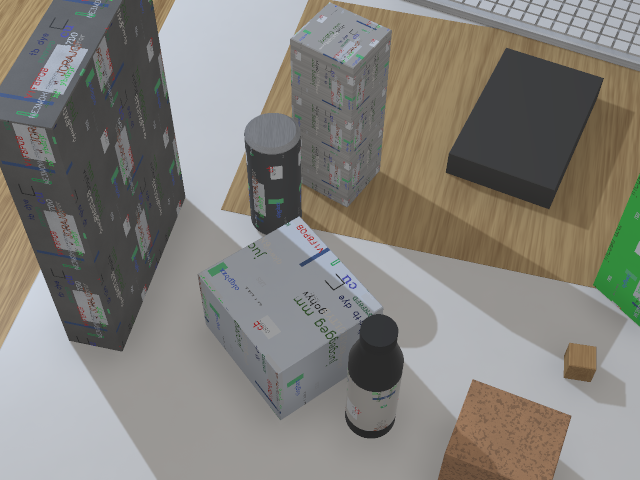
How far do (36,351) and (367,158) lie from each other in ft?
1.249

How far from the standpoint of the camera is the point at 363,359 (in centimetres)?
74.9

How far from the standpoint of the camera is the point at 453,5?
1179 millimetres

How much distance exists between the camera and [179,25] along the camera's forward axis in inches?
46.22

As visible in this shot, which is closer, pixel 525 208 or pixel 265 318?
pixel 265 318

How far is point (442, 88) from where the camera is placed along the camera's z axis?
3.635 ft

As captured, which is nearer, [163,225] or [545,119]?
[163,225]

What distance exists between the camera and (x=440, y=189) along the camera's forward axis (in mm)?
1014

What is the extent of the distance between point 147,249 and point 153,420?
16.6 centimetres

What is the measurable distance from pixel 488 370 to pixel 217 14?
1.919 ft

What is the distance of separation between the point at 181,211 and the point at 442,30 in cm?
41.7

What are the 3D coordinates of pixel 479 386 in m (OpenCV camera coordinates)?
(0.133, 0.122, 0.786)

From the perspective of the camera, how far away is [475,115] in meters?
1.036

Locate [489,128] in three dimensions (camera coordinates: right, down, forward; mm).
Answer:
(185, -121, 1024)

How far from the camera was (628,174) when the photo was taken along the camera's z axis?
3.374 ft

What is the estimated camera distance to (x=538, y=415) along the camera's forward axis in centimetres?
77.0

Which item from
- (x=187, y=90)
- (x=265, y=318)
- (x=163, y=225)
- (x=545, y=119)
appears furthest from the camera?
(x=187, y=90)
